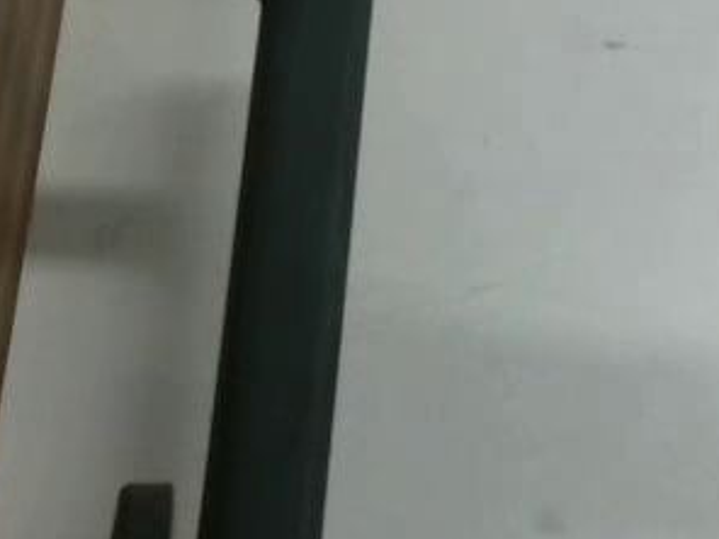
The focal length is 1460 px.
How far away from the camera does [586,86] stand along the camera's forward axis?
277mm

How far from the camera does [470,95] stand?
0.277 metres

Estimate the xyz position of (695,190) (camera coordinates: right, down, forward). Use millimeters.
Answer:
(60, -14, 270)

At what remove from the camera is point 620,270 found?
0.874 feet

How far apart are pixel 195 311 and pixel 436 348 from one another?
0.044m

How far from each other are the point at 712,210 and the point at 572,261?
2.7 centimetres

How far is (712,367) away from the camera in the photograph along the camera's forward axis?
0.856 feet

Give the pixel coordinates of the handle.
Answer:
(287, 244)

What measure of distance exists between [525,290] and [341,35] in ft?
0.324

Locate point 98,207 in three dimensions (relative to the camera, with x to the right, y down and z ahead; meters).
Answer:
(-0.049, -0.012, 0.272)

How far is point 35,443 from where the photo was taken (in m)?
0.260

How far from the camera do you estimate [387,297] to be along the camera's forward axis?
0.874 feet

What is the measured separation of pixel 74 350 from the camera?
0.868 ft

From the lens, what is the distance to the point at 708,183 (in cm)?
27.0
